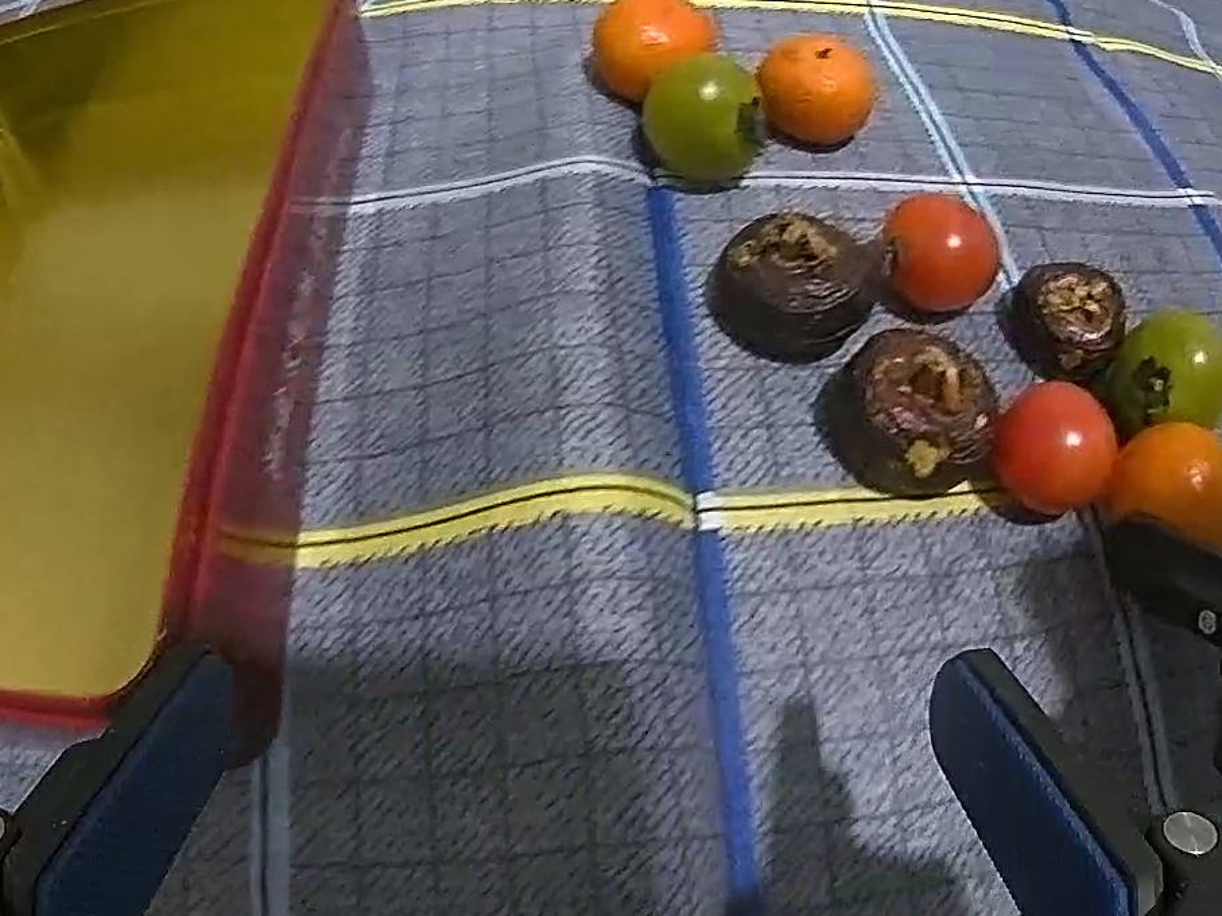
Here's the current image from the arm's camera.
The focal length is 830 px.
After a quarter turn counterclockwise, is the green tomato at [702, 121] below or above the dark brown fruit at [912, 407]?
Below.
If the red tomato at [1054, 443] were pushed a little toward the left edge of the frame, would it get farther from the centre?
No.
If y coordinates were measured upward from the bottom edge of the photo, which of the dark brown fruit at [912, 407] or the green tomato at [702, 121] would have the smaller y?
The dark brown fruit.
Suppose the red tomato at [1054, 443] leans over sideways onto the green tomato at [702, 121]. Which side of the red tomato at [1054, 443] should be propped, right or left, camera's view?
Left.
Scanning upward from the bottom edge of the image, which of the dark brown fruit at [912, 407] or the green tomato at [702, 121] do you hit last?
The green tomato.
